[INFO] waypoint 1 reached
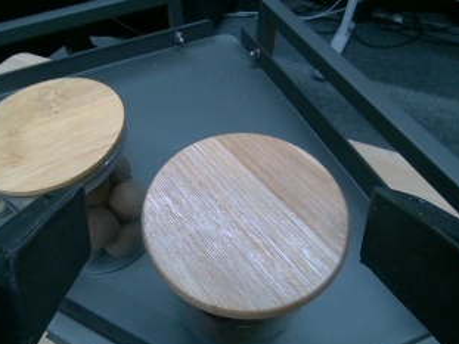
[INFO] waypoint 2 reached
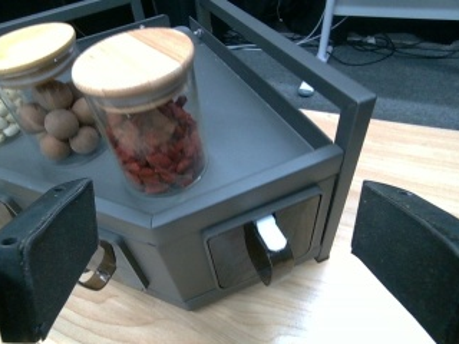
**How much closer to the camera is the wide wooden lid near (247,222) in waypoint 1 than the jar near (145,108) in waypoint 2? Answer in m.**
0.053 m

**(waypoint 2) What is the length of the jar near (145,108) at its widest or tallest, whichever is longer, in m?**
0.099 m

